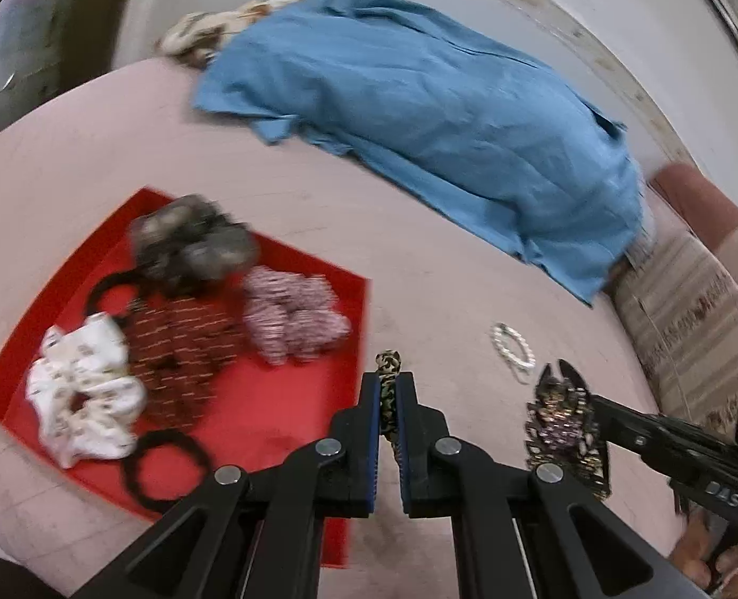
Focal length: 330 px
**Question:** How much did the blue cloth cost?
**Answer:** Can't tell from the photo.

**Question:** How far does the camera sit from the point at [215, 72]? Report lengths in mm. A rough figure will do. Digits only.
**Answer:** 420

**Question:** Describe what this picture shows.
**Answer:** A black gripper holds a dark, patterned strip above a pale surface, with a red tray of scrunchies and hair ties on the left, a beaded white loop and a hair claw clip on the right, and a blue cloth behind.

